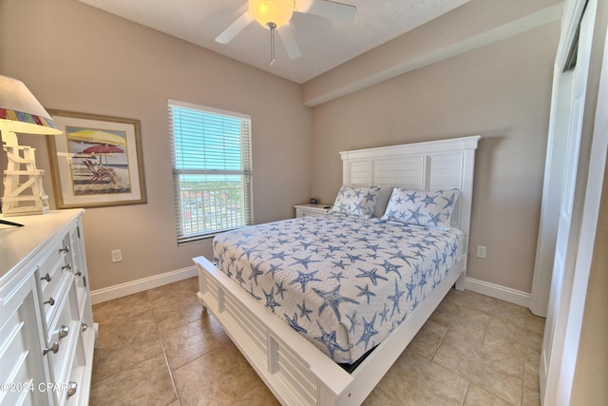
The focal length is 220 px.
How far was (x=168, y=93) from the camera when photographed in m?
2.49

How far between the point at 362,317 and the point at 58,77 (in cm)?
305

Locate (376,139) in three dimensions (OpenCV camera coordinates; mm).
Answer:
(1014, -888, 3115)

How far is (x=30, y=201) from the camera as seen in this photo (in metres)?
1.47

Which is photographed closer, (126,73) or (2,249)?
(2,249)

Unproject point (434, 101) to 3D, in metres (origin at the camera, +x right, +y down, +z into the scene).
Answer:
(1.49, -1.16, 2.55)

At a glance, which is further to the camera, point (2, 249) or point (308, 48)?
point (308, 48)

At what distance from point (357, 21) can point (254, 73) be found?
1.51 metres

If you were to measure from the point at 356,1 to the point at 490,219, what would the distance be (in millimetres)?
2441

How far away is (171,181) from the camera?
2.58 m

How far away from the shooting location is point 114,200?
88.8 inches

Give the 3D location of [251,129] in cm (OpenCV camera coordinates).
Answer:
(-75, -103, 316)

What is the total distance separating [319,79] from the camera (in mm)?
3410

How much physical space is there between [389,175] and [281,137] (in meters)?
1.73

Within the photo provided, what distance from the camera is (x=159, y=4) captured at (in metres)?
2.02

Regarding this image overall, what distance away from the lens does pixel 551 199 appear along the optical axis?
71.7 inches

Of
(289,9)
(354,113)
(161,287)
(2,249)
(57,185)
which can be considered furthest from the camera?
(354,113)

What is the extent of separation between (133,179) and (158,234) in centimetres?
65

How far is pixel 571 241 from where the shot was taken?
2.98ft

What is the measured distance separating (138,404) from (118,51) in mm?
2909

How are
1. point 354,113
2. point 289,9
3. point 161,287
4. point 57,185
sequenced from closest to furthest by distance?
point 289,9 < point 57,185 < point 161,287 < point 354,113

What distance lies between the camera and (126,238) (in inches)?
92.6

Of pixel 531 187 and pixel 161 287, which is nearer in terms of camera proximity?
pixel 531 187
